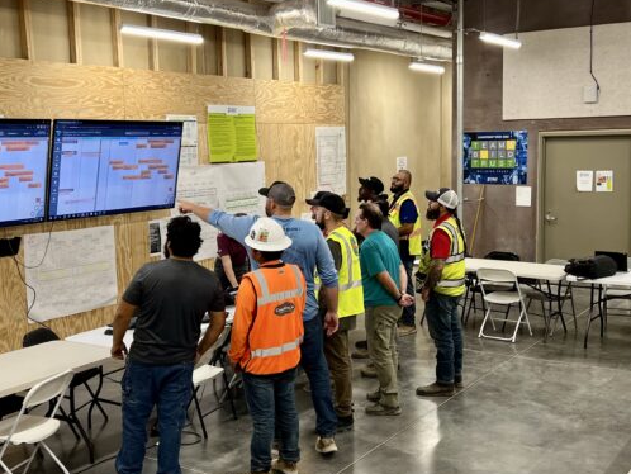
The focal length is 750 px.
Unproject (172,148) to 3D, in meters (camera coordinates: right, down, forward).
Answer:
(-1.52, -0.94, 7.94)

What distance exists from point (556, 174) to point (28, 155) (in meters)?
7.14

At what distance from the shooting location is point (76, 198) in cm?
716

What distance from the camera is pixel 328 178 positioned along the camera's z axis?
10.6 m

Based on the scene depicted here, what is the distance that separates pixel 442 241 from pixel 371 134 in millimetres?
6037

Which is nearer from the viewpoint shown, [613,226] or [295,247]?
[295,247]

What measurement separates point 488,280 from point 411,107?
5.42m

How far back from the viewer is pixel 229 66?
359 inches

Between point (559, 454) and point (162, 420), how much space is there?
8.63 ft

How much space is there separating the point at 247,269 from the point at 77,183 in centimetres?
183

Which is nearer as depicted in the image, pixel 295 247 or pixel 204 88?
pixel 295 247

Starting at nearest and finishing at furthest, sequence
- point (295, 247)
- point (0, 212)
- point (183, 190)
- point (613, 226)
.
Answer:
point (295, 247), point (0, 212), point (183, 190), point (613, 226)

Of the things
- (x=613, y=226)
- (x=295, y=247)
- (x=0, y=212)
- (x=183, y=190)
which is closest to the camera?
(x=295, y=247)

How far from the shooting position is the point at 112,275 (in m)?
7.77

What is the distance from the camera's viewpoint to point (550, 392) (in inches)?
246

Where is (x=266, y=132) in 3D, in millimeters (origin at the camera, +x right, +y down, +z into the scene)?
(-620, -1325, 9471)

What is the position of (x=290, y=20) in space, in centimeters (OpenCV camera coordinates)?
(-26, -230, 796)

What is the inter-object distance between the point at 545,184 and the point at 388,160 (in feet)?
8.21

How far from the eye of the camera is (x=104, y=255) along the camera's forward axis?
303 inches

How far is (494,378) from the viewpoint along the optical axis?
6.62 metres

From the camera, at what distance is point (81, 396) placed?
6336 millimetres

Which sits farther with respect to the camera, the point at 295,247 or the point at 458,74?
the point at 458,74

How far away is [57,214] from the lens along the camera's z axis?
7.03 m
